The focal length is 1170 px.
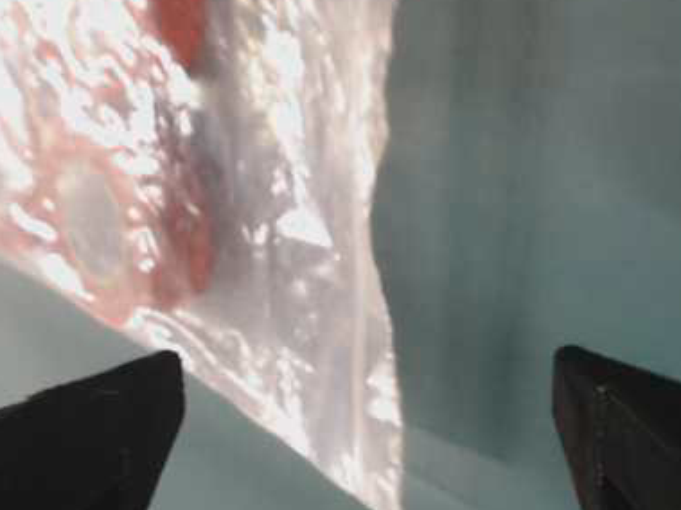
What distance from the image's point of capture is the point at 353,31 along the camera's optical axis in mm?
245

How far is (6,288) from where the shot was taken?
1.344 feet

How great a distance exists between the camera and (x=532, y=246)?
221 mm

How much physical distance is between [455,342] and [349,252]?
0.04 metres

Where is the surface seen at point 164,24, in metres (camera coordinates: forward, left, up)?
(0.281, 0.042, 0.054)

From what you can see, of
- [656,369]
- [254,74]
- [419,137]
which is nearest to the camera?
[656,369]

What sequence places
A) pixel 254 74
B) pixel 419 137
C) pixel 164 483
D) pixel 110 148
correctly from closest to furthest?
pixel 419 137
pixel 254 74
pixel 110 148
pixel 164 483

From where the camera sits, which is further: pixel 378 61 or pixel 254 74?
pixel 254 74

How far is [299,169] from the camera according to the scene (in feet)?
0.89

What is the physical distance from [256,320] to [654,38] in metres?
0.14

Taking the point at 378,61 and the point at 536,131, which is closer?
the point at 536,131

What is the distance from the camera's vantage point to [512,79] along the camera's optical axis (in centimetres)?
21.6

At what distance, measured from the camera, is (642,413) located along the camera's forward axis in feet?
0.39

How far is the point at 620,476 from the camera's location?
0.429ft

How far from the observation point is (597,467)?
14.1 centimetres

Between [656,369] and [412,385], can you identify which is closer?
[656,369]

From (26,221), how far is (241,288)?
9.1 cm

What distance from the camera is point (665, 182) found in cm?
19.6

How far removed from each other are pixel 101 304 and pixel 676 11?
20.7 centimetres

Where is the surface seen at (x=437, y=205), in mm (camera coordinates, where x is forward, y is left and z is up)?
(238, -20, 10)

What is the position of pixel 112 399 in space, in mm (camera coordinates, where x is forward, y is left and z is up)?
(140, 28, -17)

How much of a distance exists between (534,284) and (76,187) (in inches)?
5.95

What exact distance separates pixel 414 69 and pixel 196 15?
6.8 cm
